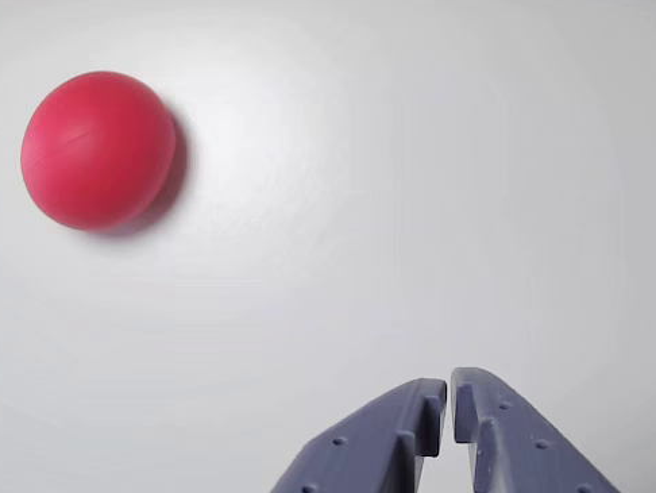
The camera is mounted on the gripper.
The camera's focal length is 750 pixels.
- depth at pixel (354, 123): 28.4 centimeters
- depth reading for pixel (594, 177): 27.6 centimeters
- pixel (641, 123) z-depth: 27.7 centimeters
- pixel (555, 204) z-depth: 27.7 centimeters
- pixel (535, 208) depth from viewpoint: 27.7 centimeters
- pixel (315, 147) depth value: 28.4 centimeters
